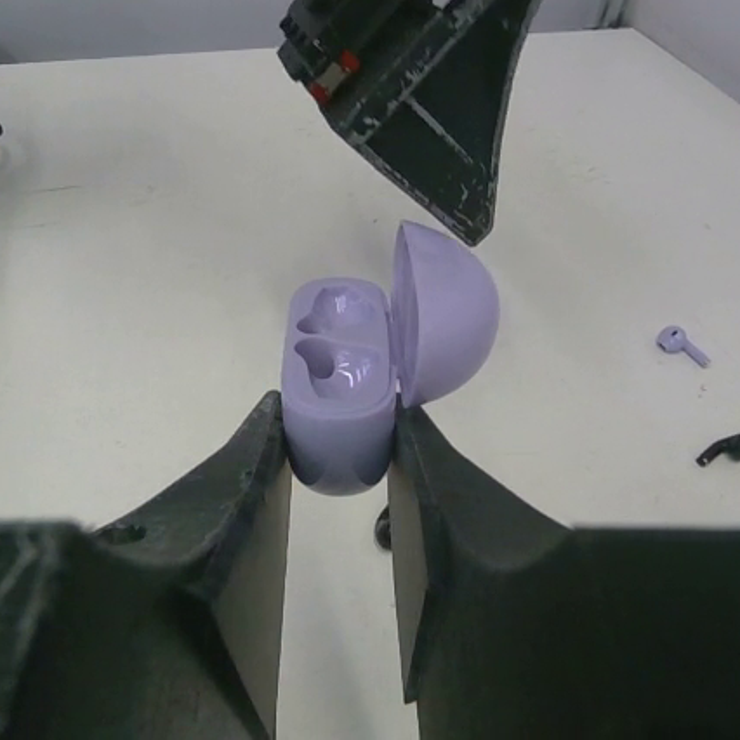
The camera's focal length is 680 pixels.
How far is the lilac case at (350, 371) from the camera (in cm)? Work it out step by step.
Real span ≈ 4.6 cm
Edge pixels: (288, 441), (463, 245)
Apparent span = sqrt((463 - 288)^2 + (441 - 245)^2) = 263 px
Depth = focal length * real span / apparent span = 680 * 4.6 / 263 = 11.9 cm
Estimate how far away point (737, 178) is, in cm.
56.5
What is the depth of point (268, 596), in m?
0.098
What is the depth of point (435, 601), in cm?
7.3
